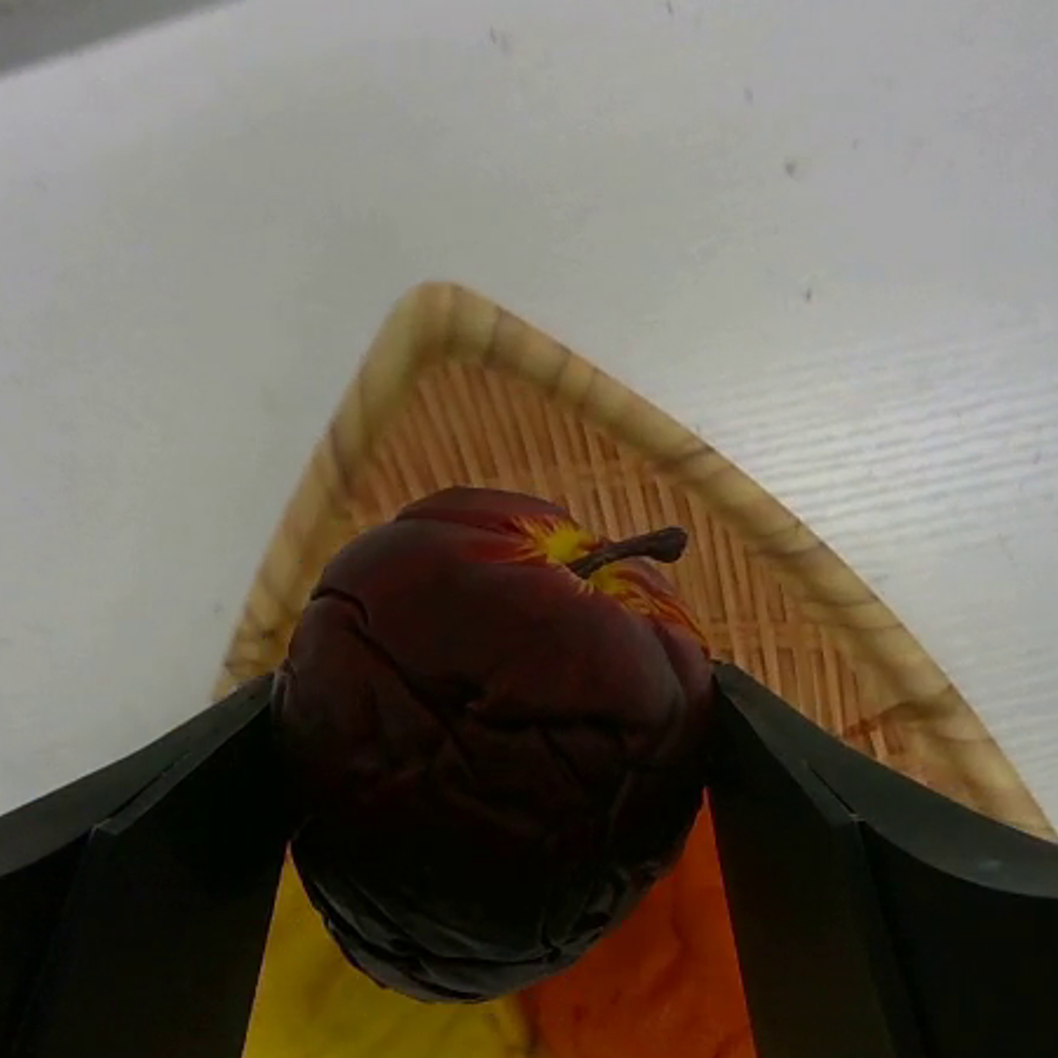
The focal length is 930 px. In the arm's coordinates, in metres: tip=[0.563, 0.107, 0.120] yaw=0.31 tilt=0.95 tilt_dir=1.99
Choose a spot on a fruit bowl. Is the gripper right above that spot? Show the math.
Fruit bowl: at (453, 322)
Spot straight below the gripper: (500, 690)
Error right in the picture ≈ -0.013 m
Error up in the picture ≈ 0.069 m
Picture right, in the arm's axes = (cos(yaw), sin(yaw)) = (cos(0.31), sin(0.31)) = (0.952, 0.305)
Picture up, in the arm's axes = (-sin(yaw), cos(yaw)) = (-0.305, 0.952)
Move = error right × picture right + error up × picture up = -0.013 × (0.952, 0.305) + 0.069 × (-0.305, 0.952) = (-0.033, 0.062) m
Target = tip + move = (0.563, 0.107) + (-0.033, 0.062) = (0.530, 0.169) m
Length of the move = √((-0.033)² + 0.062²) = 0.070 m
Lined up (within 0.02 m)? 0.070 ≥ 0.02, so no
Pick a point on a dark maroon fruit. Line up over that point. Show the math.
Dark maroon fruit: at (482, 751)
Spot straight below the gripper: (500, 690)
Error right in the picture ≈ 0.005 m
Error up in the picture ≈ -0.004 m
Picture right, in the arm's axes = (cos(yaw), sin(yaw)) = (cos(0.31), sin(0.31)) = (0.952, 0.305)
Picture up, in the arm's axes = (-sin(yaw), cos(yaw)) = (-0.305, 0.952)
Move = error right × picture right + error up × picture up = 0.005 × (0.952, 0.305) + (-0.004) × (-0.305, 0.952) = (0.006, -0.002) m
Target = tip + move = (0.563, 0.107) + (0.006, -0.002) = (0.569, 0.105) m
Length of the move = √(0.006² + (-0.002)²) = 0.006 m
Lined up before moving (within 0.02 m)? 0.006 < 0.02, so yes
